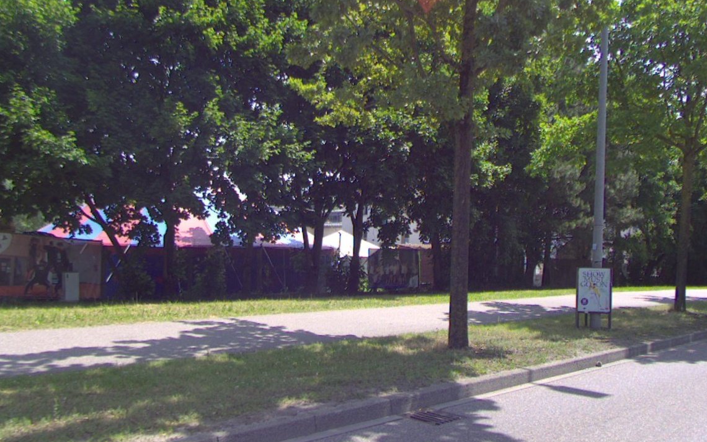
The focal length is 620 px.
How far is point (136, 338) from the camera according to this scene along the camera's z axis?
28.4ft

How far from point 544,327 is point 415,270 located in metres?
16.5

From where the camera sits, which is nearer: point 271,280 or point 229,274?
point 271,280

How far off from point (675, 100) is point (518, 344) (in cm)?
1165

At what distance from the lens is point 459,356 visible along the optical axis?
847 cm

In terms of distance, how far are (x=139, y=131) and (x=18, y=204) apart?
141 inches

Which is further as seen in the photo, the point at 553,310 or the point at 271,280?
the point at 271,280

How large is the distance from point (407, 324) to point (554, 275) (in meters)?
28.0

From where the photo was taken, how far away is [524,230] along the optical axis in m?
30.4

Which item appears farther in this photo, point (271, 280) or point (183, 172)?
point (271, 280)

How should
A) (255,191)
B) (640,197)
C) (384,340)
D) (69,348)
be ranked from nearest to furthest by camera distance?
1. (69,348)
2. (384,340)
3. (255,191)
4. (640,197)

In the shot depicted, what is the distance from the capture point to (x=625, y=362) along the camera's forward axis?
30.5ft

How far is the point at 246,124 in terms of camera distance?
651 inches

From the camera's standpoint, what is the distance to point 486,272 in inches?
1288

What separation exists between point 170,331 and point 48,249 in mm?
10254

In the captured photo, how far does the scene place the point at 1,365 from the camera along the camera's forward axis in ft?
21.6

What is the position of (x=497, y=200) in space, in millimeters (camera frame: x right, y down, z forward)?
(6803, -901, 30081)

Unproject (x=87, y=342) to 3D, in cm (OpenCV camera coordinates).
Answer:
(-367, 161, 817)

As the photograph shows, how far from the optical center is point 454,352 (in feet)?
28.1

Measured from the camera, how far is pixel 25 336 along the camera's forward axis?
8.34 metres

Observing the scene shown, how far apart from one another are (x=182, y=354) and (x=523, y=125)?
22302 millimetres

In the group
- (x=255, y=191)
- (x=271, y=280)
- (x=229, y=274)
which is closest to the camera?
(x=255, y=191)

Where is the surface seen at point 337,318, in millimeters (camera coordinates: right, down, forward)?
(-312, 1825, 11909)
